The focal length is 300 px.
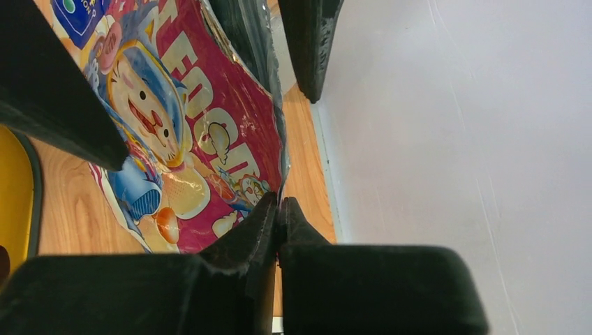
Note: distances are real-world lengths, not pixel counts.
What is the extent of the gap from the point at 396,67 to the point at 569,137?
0.206 m

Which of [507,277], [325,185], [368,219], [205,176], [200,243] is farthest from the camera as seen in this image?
[325,185]

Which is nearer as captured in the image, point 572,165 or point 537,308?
point 572,165

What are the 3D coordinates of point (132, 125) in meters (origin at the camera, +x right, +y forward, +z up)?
(-0.106, 0.197, 0.027)

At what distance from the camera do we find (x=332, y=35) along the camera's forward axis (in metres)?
0.090

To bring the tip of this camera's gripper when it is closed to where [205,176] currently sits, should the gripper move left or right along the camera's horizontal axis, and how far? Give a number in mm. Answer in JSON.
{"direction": "left", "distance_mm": 45}

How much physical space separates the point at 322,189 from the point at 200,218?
0.338 m

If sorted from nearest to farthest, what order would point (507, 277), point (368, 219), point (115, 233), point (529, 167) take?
point (529, 167), point (507, 277), point (115, 233), point (368, 219)

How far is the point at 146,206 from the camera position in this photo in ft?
0.735

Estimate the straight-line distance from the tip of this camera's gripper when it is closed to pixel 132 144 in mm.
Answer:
129

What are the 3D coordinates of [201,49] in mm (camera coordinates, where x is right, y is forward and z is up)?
(-40, 130, 51)

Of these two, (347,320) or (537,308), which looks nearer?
(347,320)

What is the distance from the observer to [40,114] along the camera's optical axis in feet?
0.235

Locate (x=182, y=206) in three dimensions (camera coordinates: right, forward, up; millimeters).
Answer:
(-73, 198, -27)

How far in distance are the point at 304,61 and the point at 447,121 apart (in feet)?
1.014

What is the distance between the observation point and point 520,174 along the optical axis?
0.291 meters

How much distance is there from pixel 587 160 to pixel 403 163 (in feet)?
0.598

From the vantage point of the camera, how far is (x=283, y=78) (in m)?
0.456

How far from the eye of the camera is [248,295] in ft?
0.198

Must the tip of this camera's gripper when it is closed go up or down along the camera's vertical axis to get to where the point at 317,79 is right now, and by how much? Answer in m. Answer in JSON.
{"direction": "up", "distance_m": 0.047}

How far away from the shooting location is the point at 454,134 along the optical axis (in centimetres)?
34.3

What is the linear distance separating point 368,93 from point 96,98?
40.2cm

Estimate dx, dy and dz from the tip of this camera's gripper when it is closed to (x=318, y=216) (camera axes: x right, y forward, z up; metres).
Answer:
(0.048, 0.344, -0.066)

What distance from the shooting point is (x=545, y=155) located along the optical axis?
0.274 meters

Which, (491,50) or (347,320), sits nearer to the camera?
(347,320)

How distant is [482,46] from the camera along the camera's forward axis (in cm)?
31.1

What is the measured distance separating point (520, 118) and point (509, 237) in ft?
0.396
